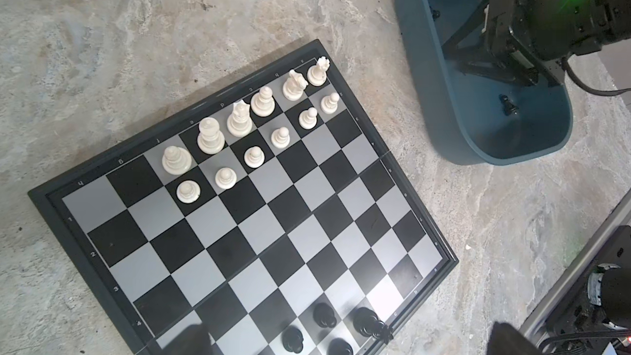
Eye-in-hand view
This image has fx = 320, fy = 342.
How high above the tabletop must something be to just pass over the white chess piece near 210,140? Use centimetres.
3.0

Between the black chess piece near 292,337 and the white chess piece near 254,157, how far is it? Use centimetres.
13.7

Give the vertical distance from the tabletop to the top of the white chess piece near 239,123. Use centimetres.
2.9

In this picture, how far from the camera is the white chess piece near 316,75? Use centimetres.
30.4

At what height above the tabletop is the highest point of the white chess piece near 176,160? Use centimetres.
2.8

